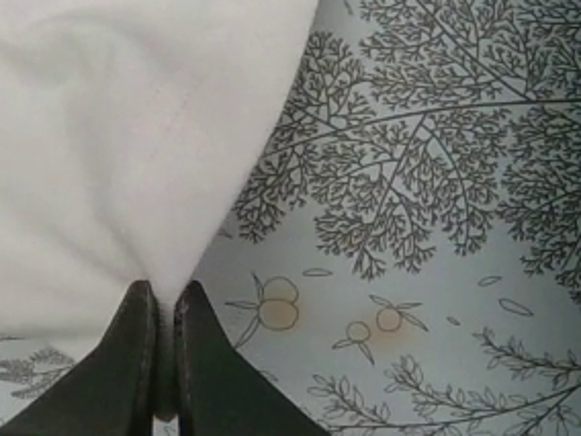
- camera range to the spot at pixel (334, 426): 9 in
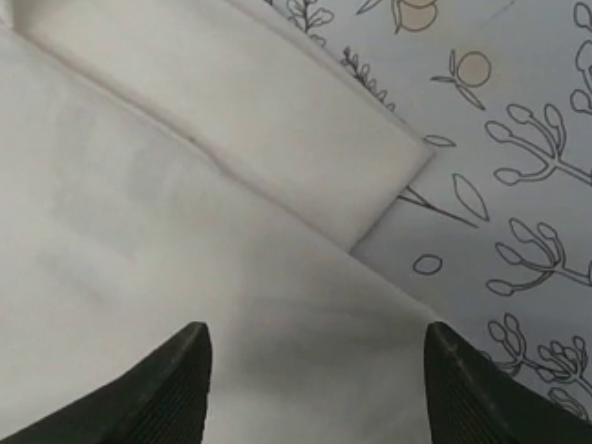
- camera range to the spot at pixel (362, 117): 6 in
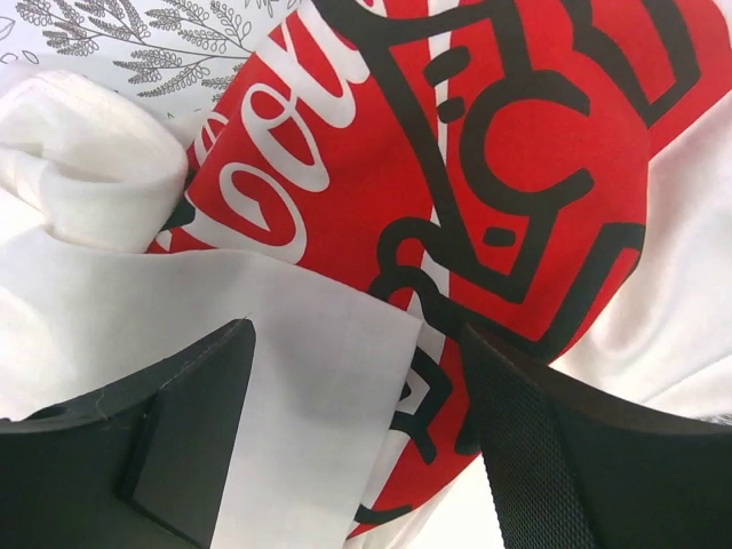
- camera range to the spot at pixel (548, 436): 3 in
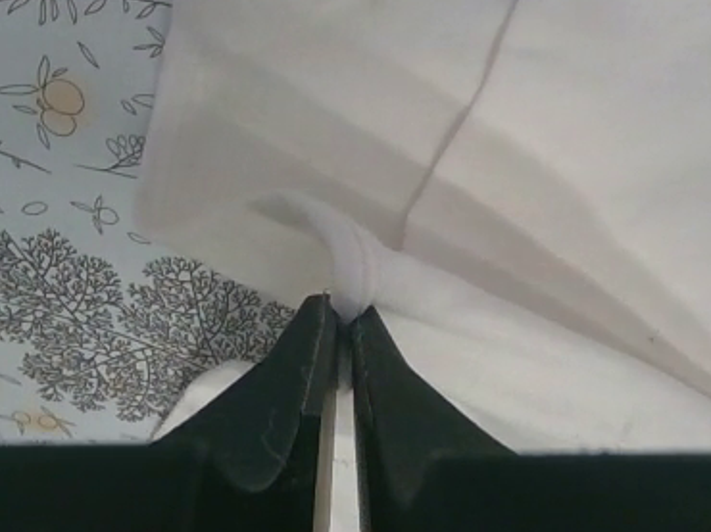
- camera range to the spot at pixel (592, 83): 7 in
